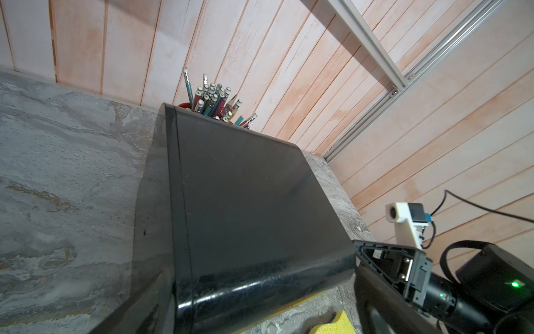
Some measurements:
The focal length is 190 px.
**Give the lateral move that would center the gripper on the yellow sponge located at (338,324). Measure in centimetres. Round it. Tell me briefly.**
13 cm right.

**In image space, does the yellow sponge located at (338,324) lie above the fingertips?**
No.

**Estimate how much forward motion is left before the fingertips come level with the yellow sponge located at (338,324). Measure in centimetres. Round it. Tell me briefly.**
The yellow sponge located at (338,324): 12 cm.

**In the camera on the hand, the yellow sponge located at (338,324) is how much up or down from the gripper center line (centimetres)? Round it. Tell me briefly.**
Looks like 28 cm down.

